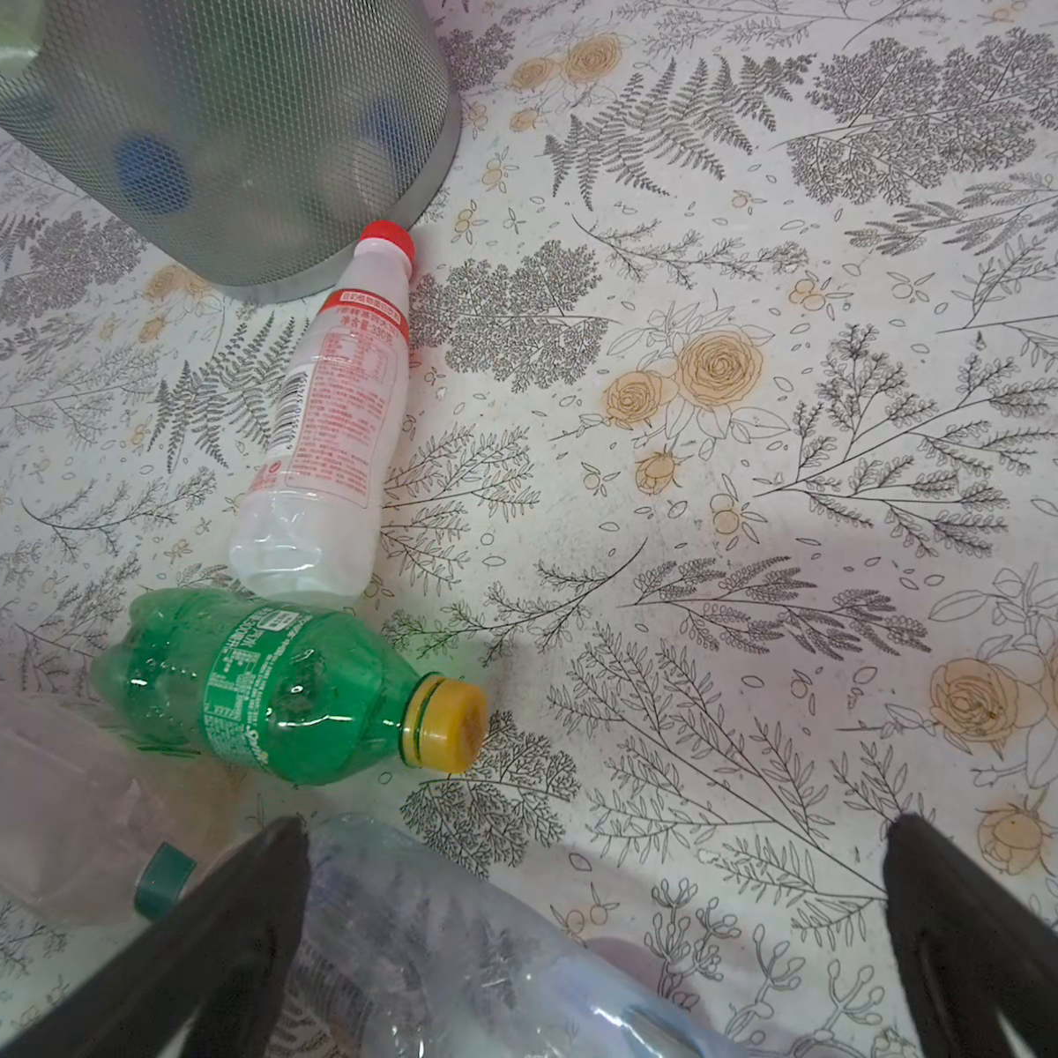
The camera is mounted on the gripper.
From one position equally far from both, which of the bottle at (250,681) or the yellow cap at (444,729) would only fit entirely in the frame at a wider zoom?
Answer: the bottle
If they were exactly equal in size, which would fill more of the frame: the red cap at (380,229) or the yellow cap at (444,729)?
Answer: the yellow cap
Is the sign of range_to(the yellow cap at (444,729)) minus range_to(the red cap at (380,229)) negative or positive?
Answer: negative
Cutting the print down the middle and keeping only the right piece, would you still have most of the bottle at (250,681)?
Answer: no
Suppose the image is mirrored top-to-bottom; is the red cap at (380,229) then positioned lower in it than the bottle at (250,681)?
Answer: yes
